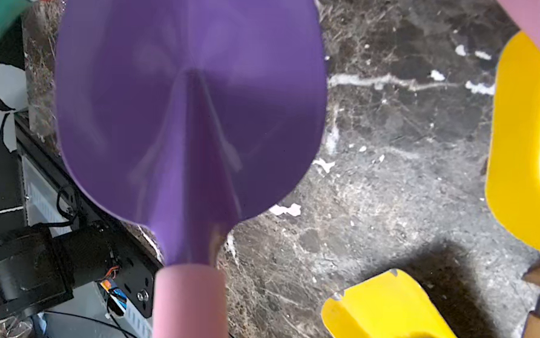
Looking at this photo, what's the depth of pixel <355, 294>?
A) 13 cm
B) 25 cm
B
Camera-to-pixel <407, 66> range?
A) 93 cm
B) 47 cm
C) 23 cm
C
Which is nearer to us in this shot, pixel <487, 226> or pixel <296, 26>?
A) pixel <296, 26>
B) pixel <487, 226>
A
Compute the depth of pixel <210, 278> in camera coordinates.
A) 13 cm
B) 6 cm
C) 19 cm
D) 9 cm
D
